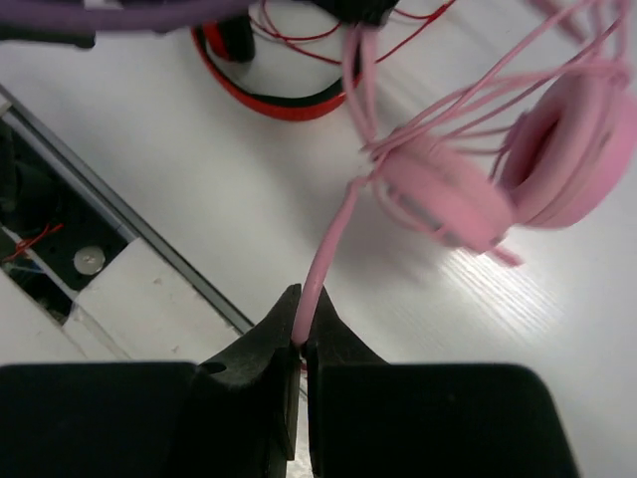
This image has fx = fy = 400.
I'd like to know which is nearer the camera: point (309,460) or point (0,165). Tell me briefly. The nearer one is point (309,460).
I'd like to know which is nearer the camera: point (557,132) or point (95,324). Tell me briefly. The nearer one is point (557,132).
I'd like to know which is nearer the camera: point (611,77) or point (526,235). Tell me briefly. The nearer one is point (611,77).
